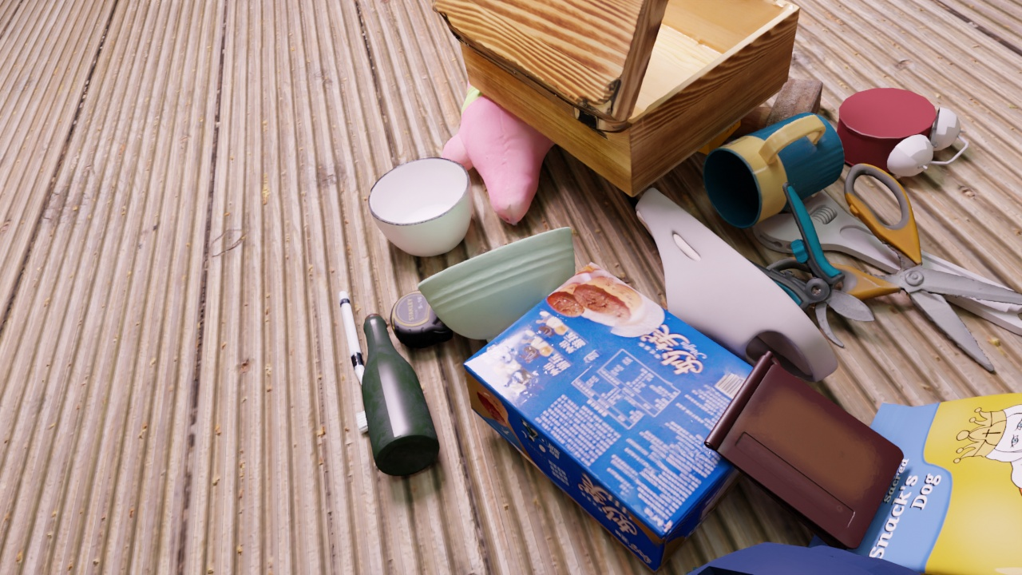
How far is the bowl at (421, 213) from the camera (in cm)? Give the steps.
Opposite edges: (368, 205), (473, 205)
True size ~ 11.7 cm
Size in pixels = 473 - 368 = 105 px
Focal length ~ 730 px
Distance = focal length * true size / size in pixels = 730 * 11.7 / 105 = 81.3 cm
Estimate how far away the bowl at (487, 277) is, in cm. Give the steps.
Opposite edges: (437, 316), (574, 251)
True size ~ 14.1 cm
Size in pixels = sqrt((574 - 437)**2 + (316 - 251)**2) = 152 px
Distance = focal length * true size / size in pixels = 730 * 14.1 / 152 = 67.7 cm
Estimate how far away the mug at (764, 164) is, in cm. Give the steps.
Opposite edges: (709, 199), (837, 133)
True size ~ 13.8 cm
Size in pixels = sqrt((837 - 709)**2 + (199 - 133)**2) = 144 px
Distance = focal length * true size / size in pixels = 730 * 13.8 / 144 = 70.0 cm
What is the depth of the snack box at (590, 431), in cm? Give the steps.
Opposite edges: (525, 314), (725, 492)
True size ~ 21.3 cm
Size in pixels = sqrt((725 - 525)**2 + (492 - 314)**2) = 268 px
Distance = focal length * true size / size in pixels = 730 * 21.3 / 268 = 58.0 cm
